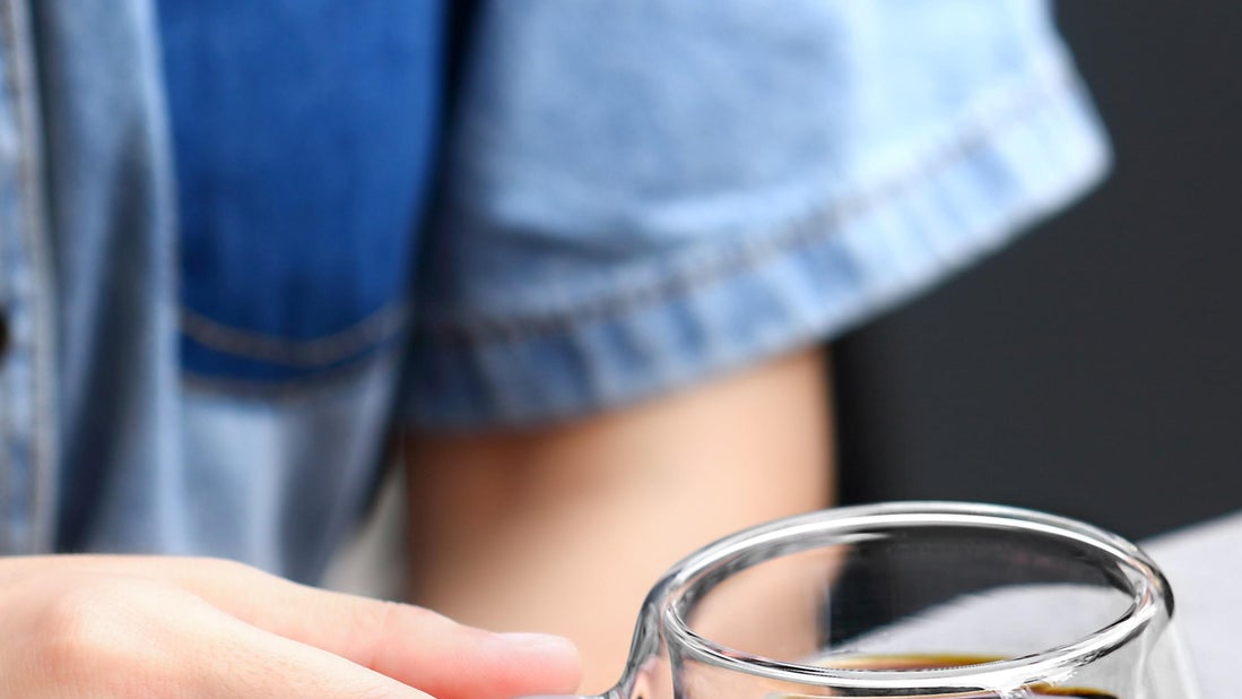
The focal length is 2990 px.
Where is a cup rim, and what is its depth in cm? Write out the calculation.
Location: (918, 516)
Edges: (652, 600), (1172, 595)
Size in the image = sqrt((1172 - 652)^2 + (600 - 595)^2) = 520 px
Physical size: about 7.4 cm
Depth = focal length * physical size / size in the image = 2990 * 7.4 / 520 = 42.5 cm
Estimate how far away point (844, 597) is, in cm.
45.3
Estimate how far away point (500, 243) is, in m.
0.657
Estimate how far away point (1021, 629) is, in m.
0.456
